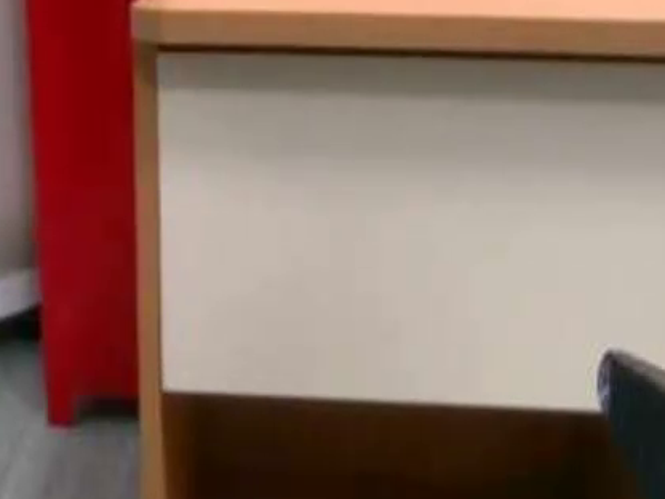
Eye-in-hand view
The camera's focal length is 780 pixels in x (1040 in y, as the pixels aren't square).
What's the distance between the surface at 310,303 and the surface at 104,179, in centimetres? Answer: 52.2 centimetres.
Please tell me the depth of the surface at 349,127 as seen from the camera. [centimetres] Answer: 40.5 centimetres.
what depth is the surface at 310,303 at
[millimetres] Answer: 431 millimetres.
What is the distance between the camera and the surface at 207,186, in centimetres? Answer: 40.7 centimetres.
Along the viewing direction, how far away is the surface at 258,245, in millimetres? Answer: 419 millimetres.
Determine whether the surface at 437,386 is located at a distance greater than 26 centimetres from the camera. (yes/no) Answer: Yes.
